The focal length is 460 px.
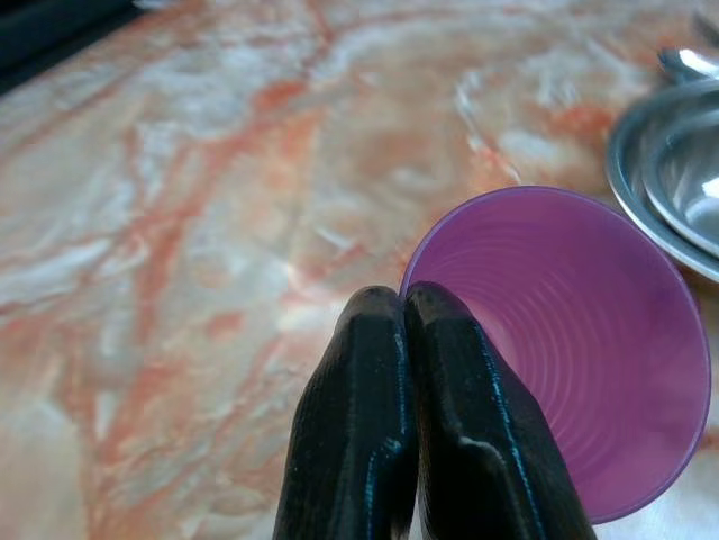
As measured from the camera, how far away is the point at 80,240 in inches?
14.24

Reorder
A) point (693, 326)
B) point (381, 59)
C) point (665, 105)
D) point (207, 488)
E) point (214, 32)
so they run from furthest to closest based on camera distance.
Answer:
point (214, 32), point (381, 59), point (665, 105), point (207, 488), point (693, 326)

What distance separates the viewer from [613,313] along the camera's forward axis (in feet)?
0.429

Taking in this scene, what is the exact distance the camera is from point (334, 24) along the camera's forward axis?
0.516 metres

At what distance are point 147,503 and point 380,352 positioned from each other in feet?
0.697

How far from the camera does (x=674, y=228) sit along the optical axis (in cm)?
21.9

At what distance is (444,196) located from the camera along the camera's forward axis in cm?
30.9

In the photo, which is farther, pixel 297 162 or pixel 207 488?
pixel 297 162

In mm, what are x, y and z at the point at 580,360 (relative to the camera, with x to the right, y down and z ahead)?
(68, 29, 140)

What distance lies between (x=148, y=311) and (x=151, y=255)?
52 mm

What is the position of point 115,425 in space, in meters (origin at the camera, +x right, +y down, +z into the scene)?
(-0.136, 0.087, 0.249)

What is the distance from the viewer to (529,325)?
15.5cm

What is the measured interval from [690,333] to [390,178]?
24.3 centimetres

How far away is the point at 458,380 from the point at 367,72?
1.385ft

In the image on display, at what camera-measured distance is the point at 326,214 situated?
32.2 cm

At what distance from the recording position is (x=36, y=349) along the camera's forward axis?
298mm

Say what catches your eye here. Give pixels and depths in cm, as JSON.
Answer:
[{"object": "steel bowl", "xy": [662, 169], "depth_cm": 23.8}, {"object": "cup", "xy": [572, 349], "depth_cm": 14.4}]

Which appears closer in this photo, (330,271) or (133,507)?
(133,507)
